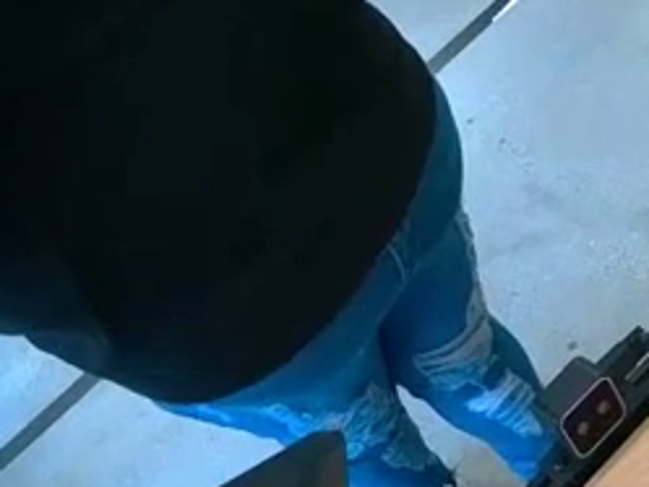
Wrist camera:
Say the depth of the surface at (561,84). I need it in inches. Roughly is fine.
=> 84 in
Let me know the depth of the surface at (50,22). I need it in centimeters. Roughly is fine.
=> 50 cm
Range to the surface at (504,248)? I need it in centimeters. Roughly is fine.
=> 186 cm
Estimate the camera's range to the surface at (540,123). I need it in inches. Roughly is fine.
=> 82 in
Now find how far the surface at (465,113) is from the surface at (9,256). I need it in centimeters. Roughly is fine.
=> 183 cm
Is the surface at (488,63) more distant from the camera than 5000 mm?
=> no
